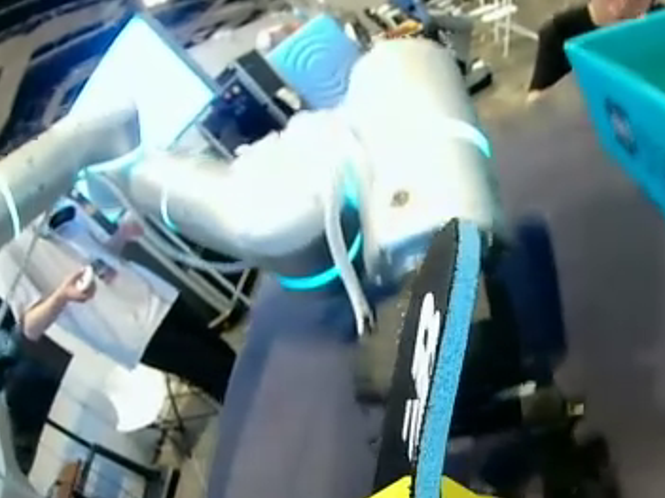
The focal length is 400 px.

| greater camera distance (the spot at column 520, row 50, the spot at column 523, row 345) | The spot at column 520, row 50. |
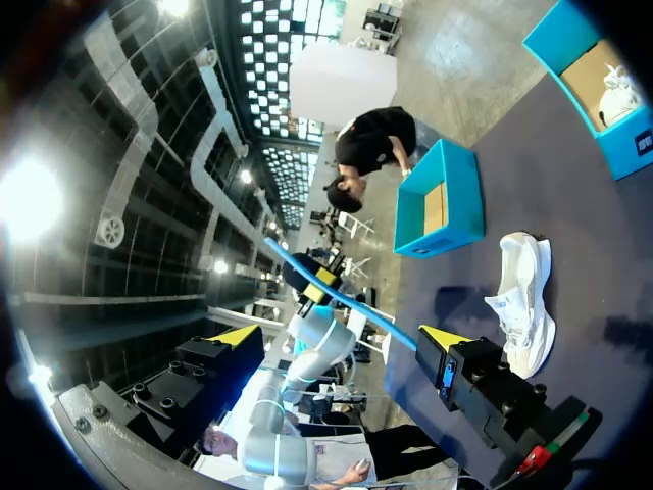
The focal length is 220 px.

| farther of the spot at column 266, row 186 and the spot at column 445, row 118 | The spot at column 266, row 186. |
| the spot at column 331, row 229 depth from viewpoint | 266.8 inches. |
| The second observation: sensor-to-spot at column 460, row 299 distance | 22.1 inches. |
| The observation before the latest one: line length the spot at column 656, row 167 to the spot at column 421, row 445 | 12.4 inches. |
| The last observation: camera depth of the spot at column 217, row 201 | 226.0 inches. |
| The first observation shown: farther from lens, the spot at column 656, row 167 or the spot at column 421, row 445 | The spot at column 656, row 167. |
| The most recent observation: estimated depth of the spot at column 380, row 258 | 155.4 inches. |
